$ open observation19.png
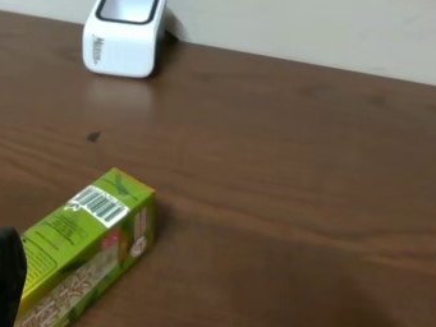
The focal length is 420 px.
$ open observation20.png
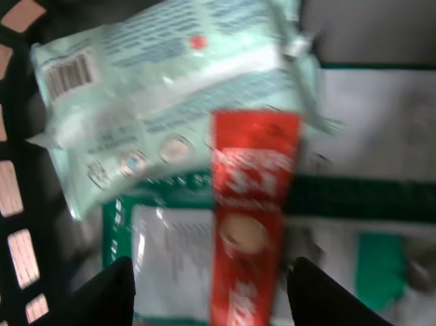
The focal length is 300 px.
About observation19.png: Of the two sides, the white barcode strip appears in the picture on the left.
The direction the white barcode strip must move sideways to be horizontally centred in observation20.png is right.
